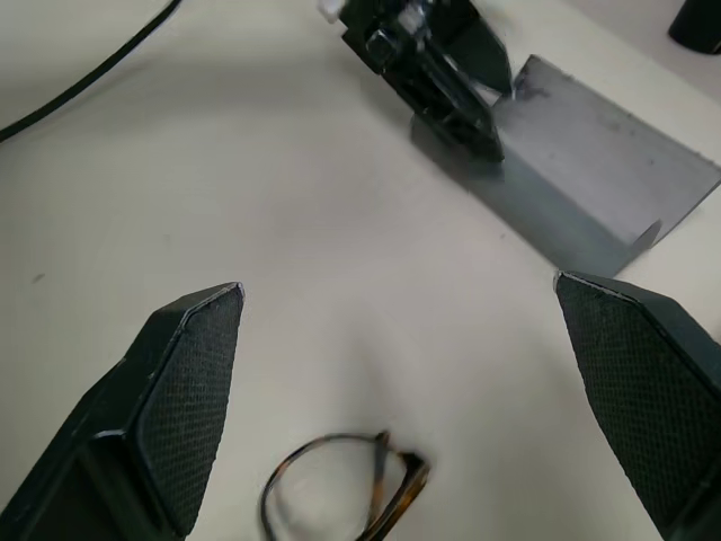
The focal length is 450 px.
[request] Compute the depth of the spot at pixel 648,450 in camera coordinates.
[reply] 6.9 centimetres.
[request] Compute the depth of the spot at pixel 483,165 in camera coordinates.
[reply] 25.8 centimetres.
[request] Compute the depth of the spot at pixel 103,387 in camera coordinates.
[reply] 6.1 centimetres.
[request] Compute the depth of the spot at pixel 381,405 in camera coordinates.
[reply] 18.3 centimetres.
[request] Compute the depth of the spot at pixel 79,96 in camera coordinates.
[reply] 28.5 centimetres.
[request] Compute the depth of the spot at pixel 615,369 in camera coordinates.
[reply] 7.9 centimetres.
